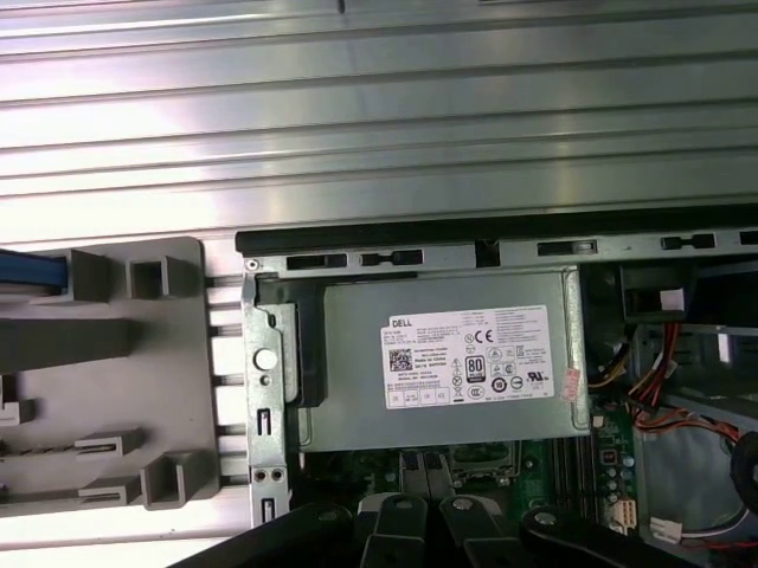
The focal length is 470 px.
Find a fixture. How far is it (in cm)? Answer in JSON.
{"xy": [130, 355], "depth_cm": 36.9}
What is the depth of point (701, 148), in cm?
37.5
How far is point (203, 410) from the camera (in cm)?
36.7
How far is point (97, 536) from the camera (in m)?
0.367
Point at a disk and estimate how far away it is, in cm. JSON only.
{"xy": [24, 270], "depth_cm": 29.7}
